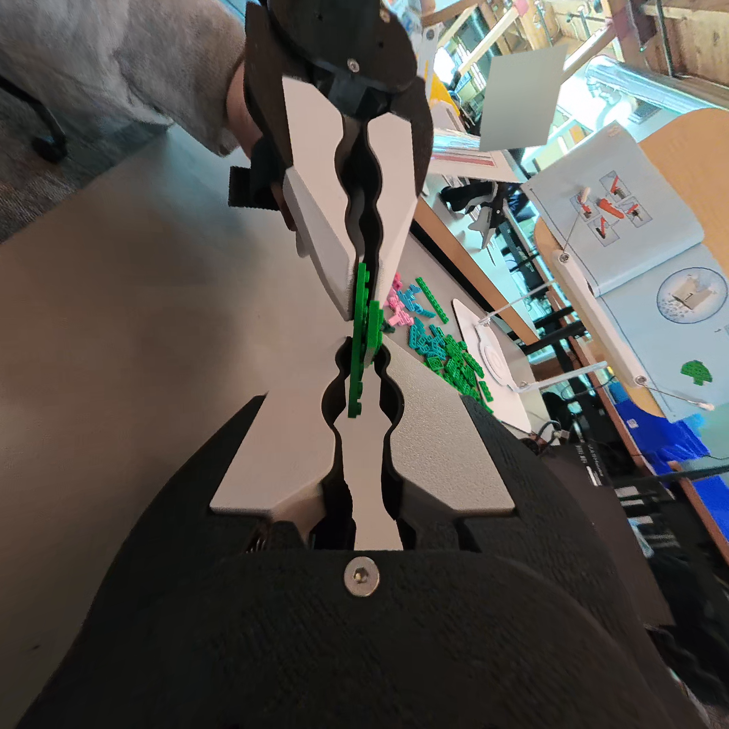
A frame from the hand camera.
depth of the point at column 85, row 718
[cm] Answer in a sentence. The point at column 85, row 718 sits about 3.7cm away.
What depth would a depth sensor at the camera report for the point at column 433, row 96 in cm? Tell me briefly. Depth: 123.8cm.
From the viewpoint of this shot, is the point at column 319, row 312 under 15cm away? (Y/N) N.
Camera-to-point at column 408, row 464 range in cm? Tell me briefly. Estimated at 7.4cm.
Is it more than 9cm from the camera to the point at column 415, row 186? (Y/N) Y.
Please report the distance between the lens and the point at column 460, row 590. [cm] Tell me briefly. 4.8cm.
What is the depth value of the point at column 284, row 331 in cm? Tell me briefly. Approximately 21.9cm.
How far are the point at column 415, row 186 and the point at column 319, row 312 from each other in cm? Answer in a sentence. My estimate is 13.4cm.
